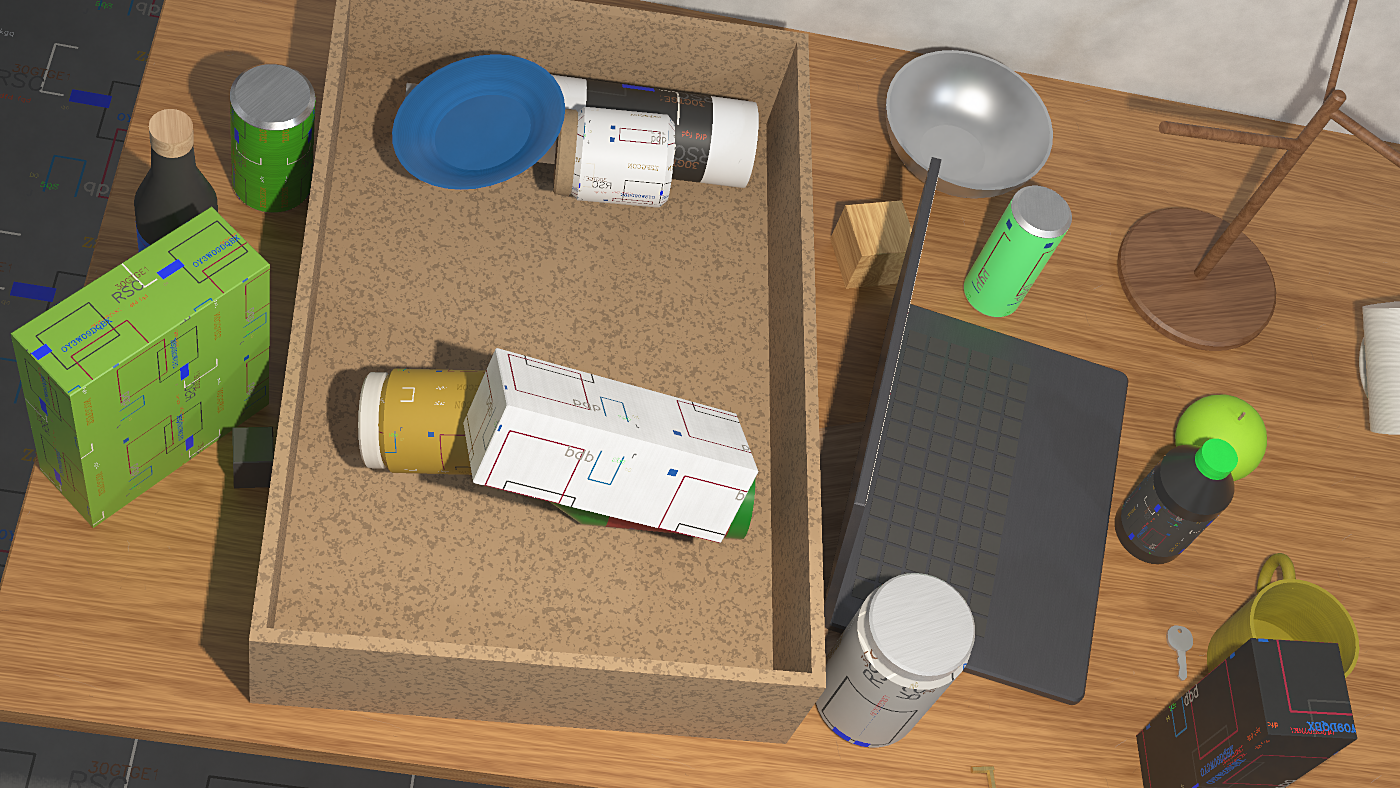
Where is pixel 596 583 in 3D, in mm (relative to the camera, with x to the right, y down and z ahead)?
(-80, 147, 1465)

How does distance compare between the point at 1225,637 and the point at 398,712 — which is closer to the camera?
the point at 398,712

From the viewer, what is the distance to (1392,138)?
1.871 m

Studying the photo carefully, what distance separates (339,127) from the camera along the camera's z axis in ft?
5.342

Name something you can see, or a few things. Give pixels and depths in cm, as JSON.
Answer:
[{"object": "laptop", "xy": [985, 485], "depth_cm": 156.7}, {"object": "can", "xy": [272, 137], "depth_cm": 148.2}]

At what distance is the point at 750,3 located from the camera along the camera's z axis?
1765 mm

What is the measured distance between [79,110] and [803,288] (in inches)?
57.58

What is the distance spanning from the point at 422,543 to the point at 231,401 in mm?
181

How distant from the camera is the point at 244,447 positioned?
141.8 centimetres

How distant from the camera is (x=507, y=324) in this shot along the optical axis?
1.564 metres

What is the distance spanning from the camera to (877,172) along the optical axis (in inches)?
67.96

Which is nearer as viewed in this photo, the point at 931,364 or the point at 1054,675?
the point at 1054,675

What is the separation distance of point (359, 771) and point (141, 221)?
1001mm

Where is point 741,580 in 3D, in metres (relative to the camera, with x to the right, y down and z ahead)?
(0.033, 0.148, 1.491)

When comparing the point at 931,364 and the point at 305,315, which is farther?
the point at 931,364

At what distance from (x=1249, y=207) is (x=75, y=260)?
60.67 inches

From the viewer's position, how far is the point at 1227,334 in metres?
1.697

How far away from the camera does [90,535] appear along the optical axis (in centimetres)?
140.5
